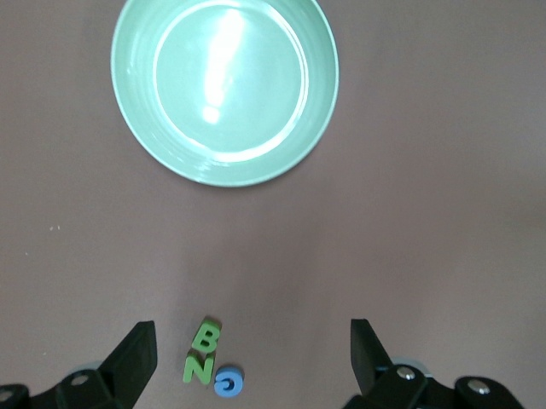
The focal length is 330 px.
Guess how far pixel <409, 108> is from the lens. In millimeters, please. Depth: 336 millimeters.
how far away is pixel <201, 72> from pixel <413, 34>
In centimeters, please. The distance is about 21.1 centimeters.
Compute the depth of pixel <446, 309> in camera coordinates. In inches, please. Around 15.0 inches.
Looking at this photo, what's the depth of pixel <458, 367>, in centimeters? Somewhere near 39.7 centimeters.
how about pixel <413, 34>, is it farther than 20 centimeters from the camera yes
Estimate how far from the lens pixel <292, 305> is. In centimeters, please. I'd say 35.9 centimeters.
